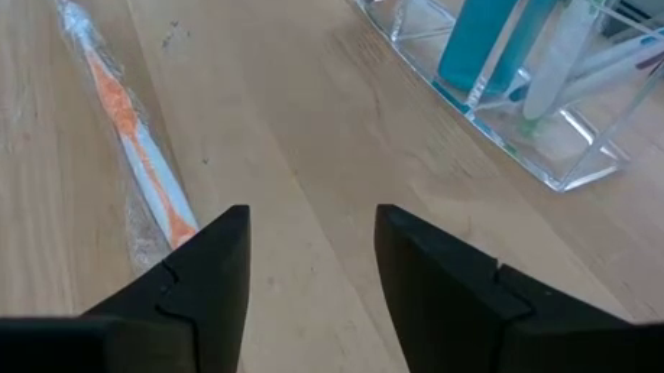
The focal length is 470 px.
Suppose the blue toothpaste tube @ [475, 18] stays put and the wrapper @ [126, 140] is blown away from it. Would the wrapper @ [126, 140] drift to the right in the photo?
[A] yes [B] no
B
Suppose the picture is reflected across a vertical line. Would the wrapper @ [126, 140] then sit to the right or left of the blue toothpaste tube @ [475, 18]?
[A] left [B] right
B
